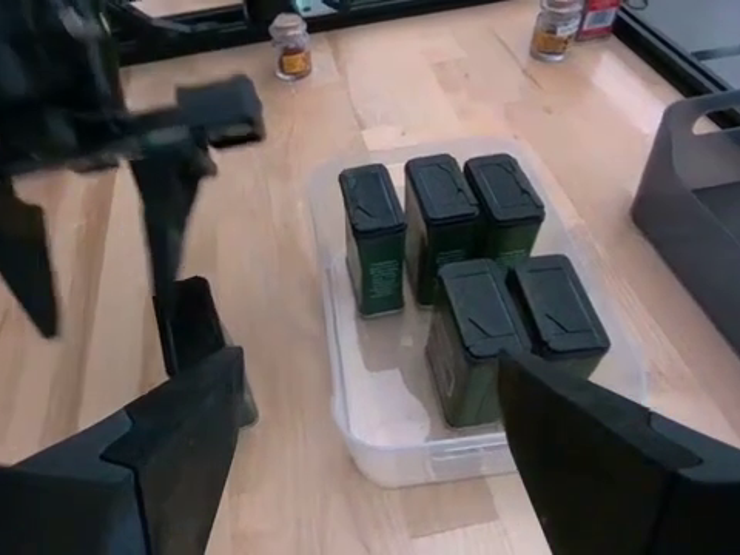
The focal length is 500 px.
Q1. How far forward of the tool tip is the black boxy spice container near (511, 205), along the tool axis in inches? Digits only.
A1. 7.0

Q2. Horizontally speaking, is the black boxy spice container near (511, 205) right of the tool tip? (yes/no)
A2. yes

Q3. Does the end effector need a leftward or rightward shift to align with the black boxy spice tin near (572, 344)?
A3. right

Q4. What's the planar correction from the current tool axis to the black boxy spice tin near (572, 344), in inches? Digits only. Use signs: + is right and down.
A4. 4.0, 1.9

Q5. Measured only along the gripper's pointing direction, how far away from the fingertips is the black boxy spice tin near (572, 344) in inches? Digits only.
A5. 4.0

